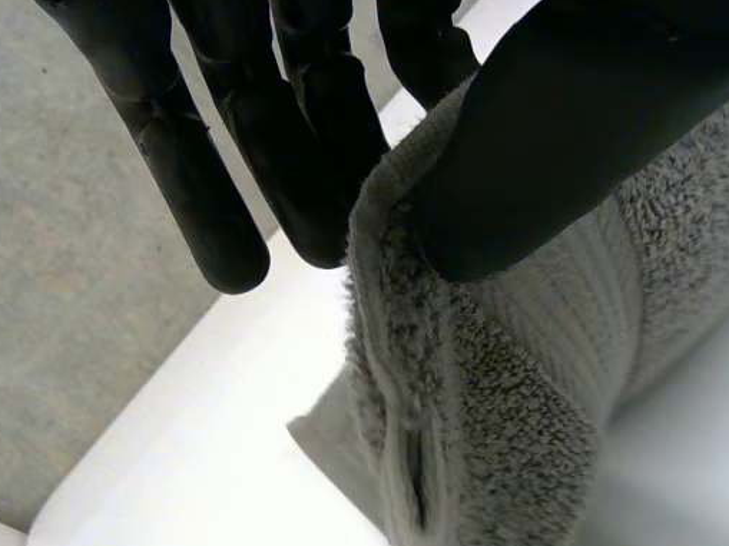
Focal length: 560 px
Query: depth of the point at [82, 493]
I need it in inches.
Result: About 24.8 inches.
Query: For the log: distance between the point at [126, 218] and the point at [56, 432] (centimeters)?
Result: About 27.2 centimeters.
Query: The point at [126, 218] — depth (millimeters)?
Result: About 692 millimeters.
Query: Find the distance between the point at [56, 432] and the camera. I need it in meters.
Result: About 0.693 meters.
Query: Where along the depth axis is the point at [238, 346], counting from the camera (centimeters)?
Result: About 60.0 centimeters.
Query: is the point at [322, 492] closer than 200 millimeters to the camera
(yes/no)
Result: No.
